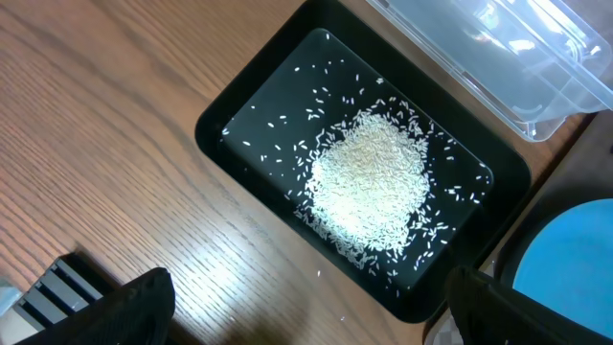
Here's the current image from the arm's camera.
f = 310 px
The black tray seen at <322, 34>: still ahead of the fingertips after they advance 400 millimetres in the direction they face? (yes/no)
No.

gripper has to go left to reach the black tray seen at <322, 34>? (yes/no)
No.

